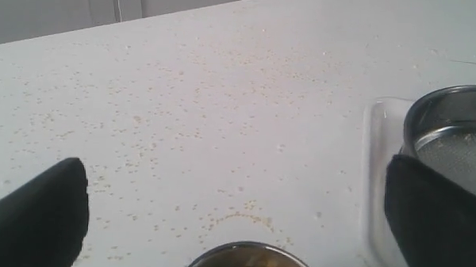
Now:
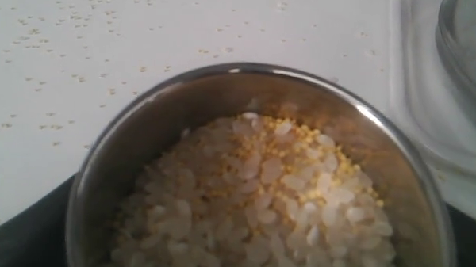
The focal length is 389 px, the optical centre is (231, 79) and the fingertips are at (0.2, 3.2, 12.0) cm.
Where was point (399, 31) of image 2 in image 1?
[368, 173]
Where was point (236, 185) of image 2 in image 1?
out of view
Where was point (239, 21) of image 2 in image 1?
[247, 163]
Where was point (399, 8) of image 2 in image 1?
[369, 151]
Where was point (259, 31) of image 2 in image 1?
[263, 171]
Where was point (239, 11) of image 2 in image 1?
[248, 154]
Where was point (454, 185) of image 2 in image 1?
out of view
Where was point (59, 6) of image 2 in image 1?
[117, 155]
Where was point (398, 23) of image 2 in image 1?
[368, 166]
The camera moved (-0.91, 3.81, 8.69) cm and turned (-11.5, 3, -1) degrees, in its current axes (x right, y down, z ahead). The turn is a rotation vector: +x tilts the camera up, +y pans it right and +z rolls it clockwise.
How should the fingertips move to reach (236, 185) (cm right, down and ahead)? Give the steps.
Match in image 1: out of view, so can't triangulate
Estimated depth ≈ 8.4 cm
Right of the camera = (x - centre x) · depth / focal length = (236 - 231) · 8.4 / 389 = 0.1 cm
Down from the camera = (y - centre y) · depth / focal length = (185 - 79) · 8.4 / 389 = 2.3 cm
From the fingertips = (right, down, depth) - fingertips = (0.1, 2.3, 8.4) - (0.2, 3.2, 12.0) = (-0.1, -0.9, -3.6) cm
If I closed now, would that point be between the fingertips? no
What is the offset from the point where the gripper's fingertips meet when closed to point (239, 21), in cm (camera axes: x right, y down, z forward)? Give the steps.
Match in image 1: (247, 163)
Lens distortion: small
Corrected for the turn = (247, 163) rotated by (11.5, -3, 1) degrees = (226, 84)
Shift in y = 84 - 21 = 63 px
Pixels from centre = 84 - 79 = 5 px
Depth = (focal length · move down - pixels from centre · move ahead) / shift = (389 · 3.81 - 5 · 8.69) / 63 = (1482.09 - 43.45) / 63 = 1438.64 / 63 = 22.8 cm
Right of the camera = (x - centre x) · depth / focal length = (239 - 231) · 22.8 / 389 = 0.5 cm
Down from the camera = (y - centre y) · depth / focal length = (21 - 79) · 22.8 / 389 = -3.4 cm
From the fingertips = (right, down, depth) - fingertips = (0.5, -3.4, 22.8) - (0.2, 3.2, 12.0) = (0.3, -6.6, 10.8) cm
If I closed now, would that point be between the fingertips? no
